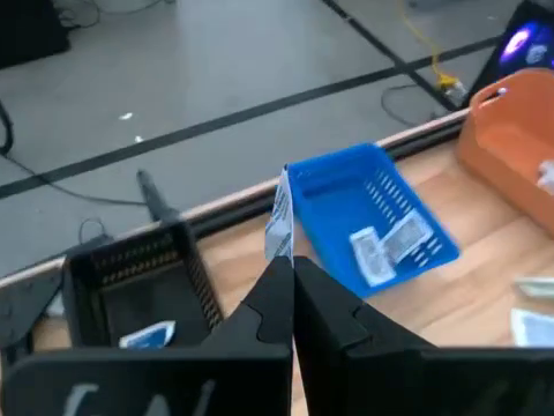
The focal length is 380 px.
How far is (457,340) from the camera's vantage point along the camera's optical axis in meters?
0.349

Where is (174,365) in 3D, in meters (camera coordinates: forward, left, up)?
(0.033, 0.009, -0.014)

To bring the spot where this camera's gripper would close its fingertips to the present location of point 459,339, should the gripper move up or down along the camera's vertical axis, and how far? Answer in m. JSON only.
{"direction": "down", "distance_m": 0.101}

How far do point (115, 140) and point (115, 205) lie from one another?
0.364m

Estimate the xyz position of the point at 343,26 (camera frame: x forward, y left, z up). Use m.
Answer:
(2.281, -0.398, 1.100)

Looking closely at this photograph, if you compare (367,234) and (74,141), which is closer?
(367,234)

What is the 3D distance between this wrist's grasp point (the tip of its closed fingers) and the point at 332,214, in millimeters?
313

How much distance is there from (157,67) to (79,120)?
20.25 inches

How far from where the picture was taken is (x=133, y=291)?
13.78 inches

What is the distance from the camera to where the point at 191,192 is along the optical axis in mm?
1475

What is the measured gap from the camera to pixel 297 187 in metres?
0.398

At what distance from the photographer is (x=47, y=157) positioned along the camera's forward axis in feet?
5.035

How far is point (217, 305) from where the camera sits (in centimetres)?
30.0

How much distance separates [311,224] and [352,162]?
0.096 meters

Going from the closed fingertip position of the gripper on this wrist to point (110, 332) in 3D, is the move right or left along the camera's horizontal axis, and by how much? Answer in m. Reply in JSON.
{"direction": "left", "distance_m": 0.155}

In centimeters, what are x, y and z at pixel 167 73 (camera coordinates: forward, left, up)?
(191.8, 56.9, 69.9)

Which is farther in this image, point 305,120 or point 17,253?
point 305,120

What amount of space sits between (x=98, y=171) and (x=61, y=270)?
133.4 cm

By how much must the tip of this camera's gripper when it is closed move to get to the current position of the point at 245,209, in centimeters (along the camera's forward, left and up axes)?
(29.1, 3.9, 1.8)

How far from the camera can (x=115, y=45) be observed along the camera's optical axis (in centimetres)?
203.8

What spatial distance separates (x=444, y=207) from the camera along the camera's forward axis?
1.442 feet

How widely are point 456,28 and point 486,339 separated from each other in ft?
8.262

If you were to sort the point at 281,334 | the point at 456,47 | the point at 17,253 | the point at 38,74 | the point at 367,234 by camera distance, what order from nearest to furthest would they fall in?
the point at 281,334
the point at 367,234
the point at 17,253
the point at 38,74
the point at 456,47

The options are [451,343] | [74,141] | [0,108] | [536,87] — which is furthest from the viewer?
[74,141]

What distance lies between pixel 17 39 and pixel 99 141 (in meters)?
0.773

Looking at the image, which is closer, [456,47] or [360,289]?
[360,289]

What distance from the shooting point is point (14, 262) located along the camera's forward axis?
1.246 metres
